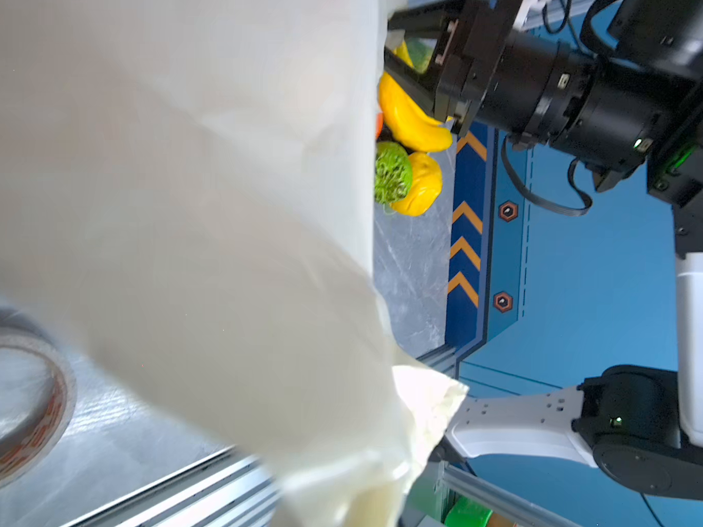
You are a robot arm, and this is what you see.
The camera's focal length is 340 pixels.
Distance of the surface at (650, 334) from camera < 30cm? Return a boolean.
False
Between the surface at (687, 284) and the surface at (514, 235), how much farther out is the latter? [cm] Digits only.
56.4
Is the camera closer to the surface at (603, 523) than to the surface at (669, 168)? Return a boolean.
False
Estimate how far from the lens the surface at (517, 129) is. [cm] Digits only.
23.3
